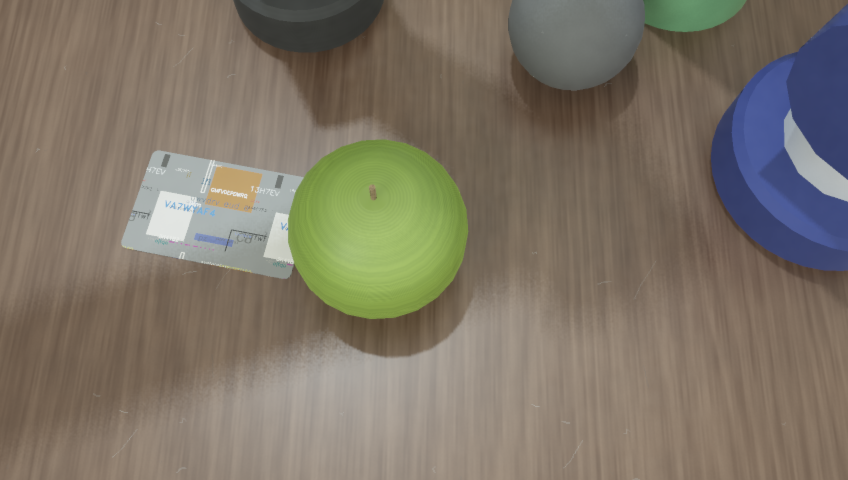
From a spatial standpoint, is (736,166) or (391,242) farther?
(736,166)

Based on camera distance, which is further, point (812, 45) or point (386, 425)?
point (386, 425)

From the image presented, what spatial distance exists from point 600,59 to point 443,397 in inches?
6.85

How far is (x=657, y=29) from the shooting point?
409 millimetres

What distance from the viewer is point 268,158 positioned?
0.382m

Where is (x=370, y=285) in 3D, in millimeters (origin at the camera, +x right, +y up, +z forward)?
(-21, -18, 298)

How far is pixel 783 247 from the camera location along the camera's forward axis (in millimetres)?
353

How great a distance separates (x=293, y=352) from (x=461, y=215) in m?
0.105

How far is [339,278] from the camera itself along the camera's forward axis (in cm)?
29.9

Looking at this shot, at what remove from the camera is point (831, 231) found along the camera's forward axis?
0.333 meters

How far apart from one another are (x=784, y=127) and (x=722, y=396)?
0.129 metres

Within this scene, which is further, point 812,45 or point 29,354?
point 29,354

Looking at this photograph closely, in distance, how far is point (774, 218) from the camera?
340 mm

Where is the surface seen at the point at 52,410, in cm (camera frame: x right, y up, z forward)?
(-17.0, -7.8, 33.9)

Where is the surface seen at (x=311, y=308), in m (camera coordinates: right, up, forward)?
(-0.054, -0.033, 0.356)

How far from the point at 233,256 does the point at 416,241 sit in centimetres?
11.3

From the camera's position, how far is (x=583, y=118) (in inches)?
15.38

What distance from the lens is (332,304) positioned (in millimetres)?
318

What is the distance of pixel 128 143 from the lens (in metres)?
0.384

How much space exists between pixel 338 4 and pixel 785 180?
230mm

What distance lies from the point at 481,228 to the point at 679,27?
16.0cm
